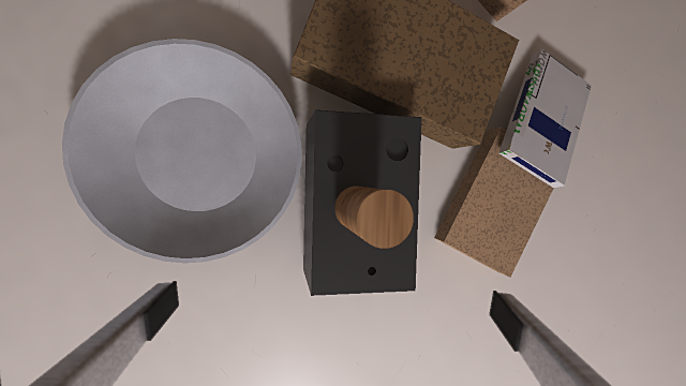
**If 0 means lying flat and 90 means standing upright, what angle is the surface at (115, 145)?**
approx. 33°

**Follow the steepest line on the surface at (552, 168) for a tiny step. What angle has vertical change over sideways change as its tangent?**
approx. 12°

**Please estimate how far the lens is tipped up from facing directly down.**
approx. 12°

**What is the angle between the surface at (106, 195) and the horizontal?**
approx. 40°

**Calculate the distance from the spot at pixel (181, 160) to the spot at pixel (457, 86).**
approx. 20 cm

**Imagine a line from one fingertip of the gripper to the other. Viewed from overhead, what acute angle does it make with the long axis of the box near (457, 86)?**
approx. 20°

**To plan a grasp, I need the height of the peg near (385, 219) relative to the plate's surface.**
approx. 6 cm

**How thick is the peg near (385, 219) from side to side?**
approx. 3 cm

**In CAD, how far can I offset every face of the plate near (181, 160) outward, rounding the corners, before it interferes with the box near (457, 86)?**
approx. 2 cm

